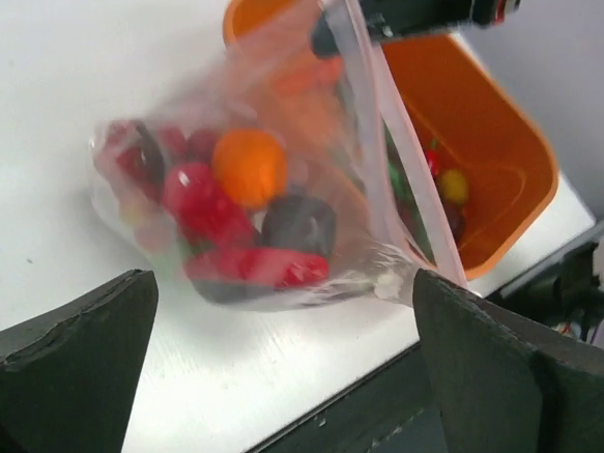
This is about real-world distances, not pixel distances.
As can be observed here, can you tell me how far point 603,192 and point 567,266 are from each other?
0.297 m

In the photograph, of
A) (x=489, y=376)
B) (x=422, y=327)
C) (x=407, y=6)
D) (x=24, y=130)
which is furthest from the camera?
(x=24, y=130)

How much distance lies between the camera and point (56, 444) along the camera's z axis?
8.6 centimetres

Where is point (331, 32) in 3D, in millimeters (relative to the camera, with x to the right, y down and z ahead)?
(14, -88, 202)

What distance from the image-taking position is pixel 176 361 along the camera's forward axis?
0.463 meters

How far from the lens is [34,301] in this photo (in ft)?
1.462

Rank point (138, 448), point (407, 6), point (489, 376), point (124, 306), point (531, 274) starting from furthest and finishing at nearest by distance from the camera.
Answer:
point (531, 274) → point (138, 448) → point (407, 6) → point (124, 306) → point (489, 376)

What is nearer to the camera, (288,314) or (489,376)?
(489,376)

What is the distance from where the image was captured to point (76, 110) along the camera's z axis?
20.84 inches

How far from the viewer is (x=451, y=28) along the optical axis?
22.3 cm

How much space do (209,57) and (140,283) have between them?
538 millimetres

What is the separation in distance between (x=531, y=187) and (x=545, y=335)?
1.596ft

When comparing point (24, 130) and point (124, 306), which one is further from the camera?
point (24, 130)

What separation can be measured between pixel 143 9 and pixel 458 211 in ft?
1.645

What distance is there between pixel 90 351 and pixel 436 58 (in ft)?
1.851

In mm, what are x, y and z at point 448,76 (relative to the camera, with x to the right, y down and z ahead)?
(187, -190, 562)

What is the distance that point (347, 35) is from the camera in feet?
0.658

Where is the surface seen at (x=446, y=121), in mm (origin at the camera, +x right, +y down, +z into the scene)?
(195, -140, 595)

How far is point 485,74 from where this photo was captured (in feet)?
1.735

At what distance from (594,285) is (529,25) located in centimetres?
48.7

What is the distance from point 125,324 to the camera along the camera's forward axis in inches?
4.77

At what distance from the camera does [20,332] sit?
0.292 feet

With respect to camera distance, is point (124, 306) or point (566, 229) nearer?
point (124, 306)
